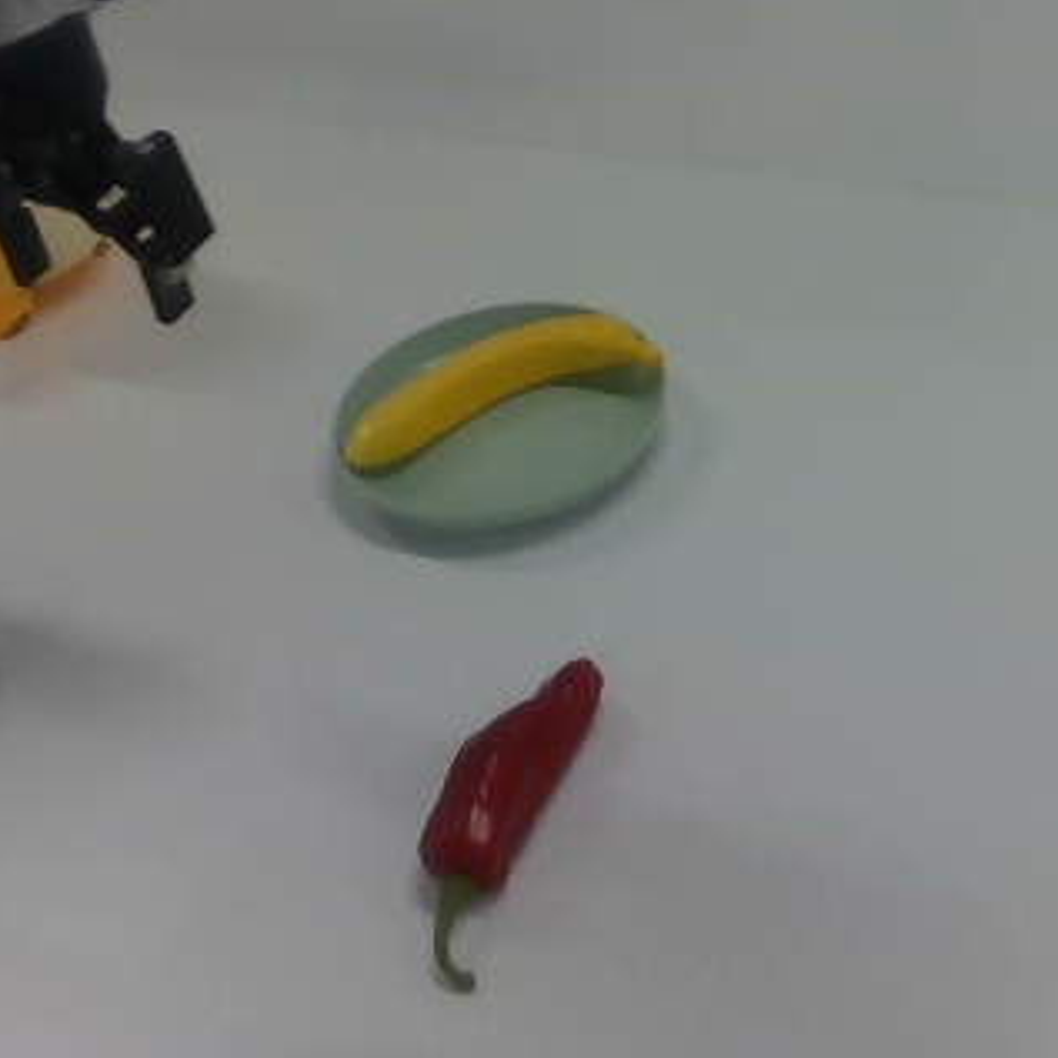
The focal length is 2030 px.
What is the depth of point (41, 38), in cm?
89.6
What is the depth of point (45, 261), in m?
1.029
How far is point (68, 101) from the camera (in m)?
0.909
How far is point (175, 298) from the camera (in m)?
0.969
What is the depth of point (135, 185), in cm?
91.7
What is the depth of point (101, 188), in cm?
94.3
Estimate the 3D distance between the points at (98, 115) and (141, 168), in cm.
3.7
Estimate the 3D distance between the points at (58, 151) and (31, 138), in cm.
2.6
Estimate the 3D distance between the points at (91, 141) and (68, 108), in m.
0.021
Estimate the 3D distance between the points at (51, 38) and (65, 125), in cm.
4.1
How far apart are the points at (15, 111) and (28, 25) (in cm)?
4.6
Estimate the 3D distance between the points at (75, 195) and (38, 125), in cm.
4.5
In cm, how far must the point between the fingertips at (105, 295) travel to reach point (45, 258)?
4.5
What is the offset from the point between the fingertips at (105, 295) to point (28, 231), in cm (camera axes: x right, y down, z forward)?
-4.0, -3.2, 0.6
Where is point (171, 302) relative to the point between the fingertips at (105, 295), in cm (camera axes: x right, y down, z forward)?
4.2, 0.3, -3.7
